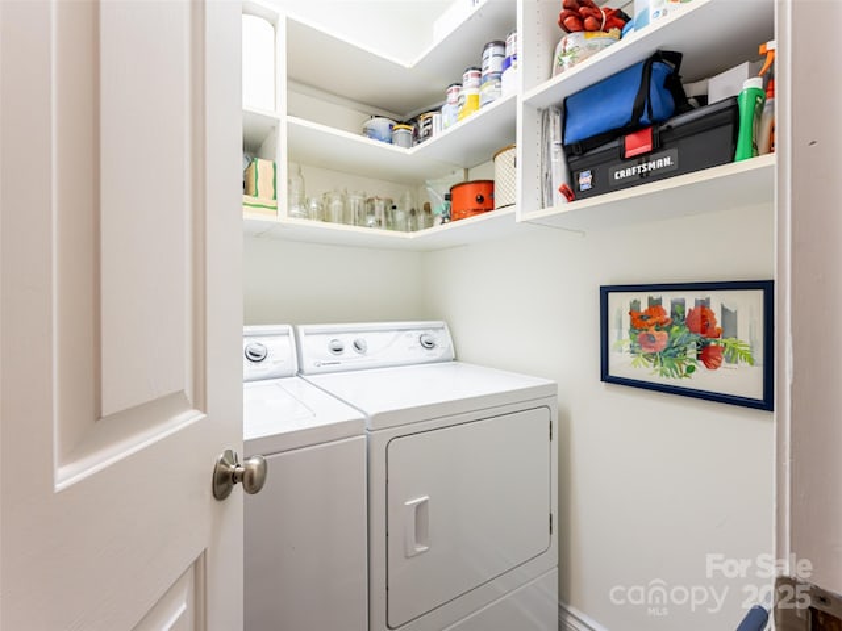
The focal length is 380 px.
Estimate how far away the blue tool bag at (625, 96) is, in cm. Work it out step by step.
Endpoints: (562, 136), (680, 76)
Physical span ≈ 35.2 cm
Span in pixels = √((680 - 562)² + (136 - 76)²) = 132 px
Depth = focal length · physical span / span in pixels = 380 · 35.2 / 132 = 101.3 cm
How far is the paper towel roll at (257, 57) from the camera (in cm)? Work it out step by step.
Endpoints: (259, 16), (259, 110)
Physical span ≈ 33.7 cm
Span in pixels = 110 - 16 = 94 px
Depth = focal length · physical span / span in pixels = 380 · 33.7 / 94 = 136.2 cm
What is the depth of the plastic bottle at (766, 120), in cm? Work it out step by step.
Endpoints: (769, 79), (765, 154)
Physical span ≈ 16.0 cm
Span in pixels = √((769 - 765)² + (154 - 79)²) = 75 px
Depth = focal length · physical span / span in pixels = 380 · 16.0 / 75 = 81.1 cm
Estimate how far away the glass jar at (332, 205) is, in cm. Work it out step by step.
Endpoints: (333, 190), (333, 223)
Physical span ≈ 16.2 cm
Span in pixels = 223 - 190 = 33 px
Depth = focal length · physical span / span in pixels = 380 · 16.2 / 33 = 186.5 cm
